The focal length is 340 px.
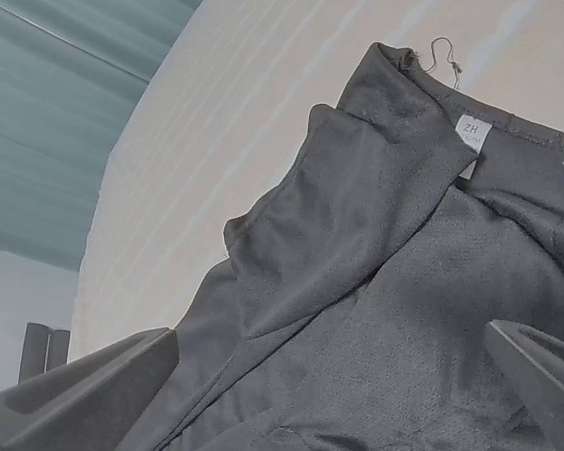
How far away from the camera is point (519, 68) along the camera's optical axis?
13.7 cm

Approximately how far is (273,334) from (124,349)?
15.4cm

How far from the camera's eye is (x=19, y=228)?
78.72 inches

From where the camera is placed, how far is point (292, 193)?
0.820 ft

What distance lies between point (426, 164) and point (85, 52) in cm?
173.6

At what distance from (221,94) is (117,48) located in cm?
130.1

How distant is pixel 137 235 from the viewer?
0.599 metres

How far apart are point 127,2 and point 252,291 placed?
1.572 metres

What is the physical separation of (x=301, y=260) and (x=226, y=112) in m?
0.279

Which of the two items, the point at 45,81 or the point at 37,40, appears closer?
the point at 37,40

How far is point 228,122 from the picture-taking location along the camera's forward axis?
0.415 metres

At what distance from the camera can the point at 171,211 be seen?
48.4cm

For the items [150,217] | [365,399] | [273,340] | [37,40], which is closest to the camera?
[365,399]

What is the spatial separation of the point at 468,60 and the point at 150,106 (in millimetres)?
1042

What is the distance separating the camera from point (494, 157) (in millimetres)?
141

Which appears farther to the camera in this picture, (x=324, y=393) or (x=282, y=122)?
(x=282, y=122)

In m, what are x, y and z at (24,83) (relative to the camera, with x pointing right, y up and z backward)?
(-1.305, 0.637, -1.370)

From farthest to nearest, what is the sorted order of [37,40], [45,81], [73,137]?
[73,137]
[45,81]
[37,40]

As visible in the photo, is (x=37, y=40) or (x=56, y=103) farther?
(x=56, y=103)

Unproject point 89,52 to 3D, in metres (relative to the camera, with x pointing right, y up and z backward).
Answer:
(-0.936, 0.772, -1.358)

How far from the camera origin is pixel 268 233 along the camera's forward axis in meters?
0.254

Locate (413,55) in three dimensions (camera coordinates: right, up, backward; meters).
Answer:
(0.087, 0.111, -0.194)

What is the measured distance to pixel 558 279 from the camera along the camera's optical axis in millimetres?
102
